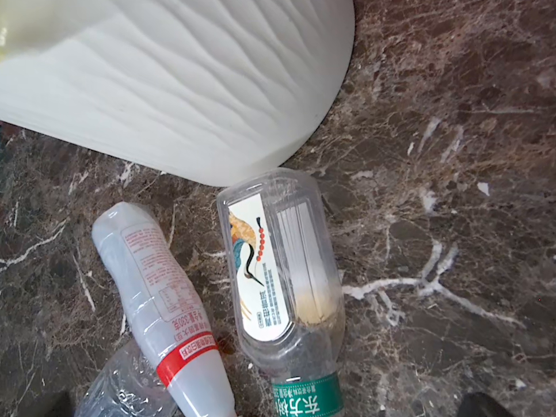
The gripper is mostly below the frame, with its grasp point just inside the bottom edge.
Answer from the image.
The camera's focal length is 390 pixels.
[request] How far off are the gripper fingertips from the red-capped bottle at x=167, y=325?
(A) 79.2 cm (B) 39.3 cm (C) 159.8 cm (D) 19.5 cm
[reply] D
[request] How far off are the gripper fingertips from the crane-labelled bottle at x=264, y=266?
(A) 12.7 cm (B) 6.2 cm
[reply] A
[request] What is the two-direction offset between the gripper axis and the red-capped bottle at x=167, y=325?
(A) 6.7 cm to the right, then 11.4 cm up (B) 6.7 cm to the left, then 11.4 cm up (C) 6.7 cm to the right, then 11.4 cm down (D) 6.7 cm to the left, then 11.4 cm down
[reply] D
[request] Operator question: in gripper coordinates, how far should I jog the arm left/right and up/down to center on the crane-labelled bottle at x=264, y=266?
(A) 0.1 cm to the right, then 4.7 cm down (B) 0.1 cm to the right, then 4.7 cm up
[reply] A
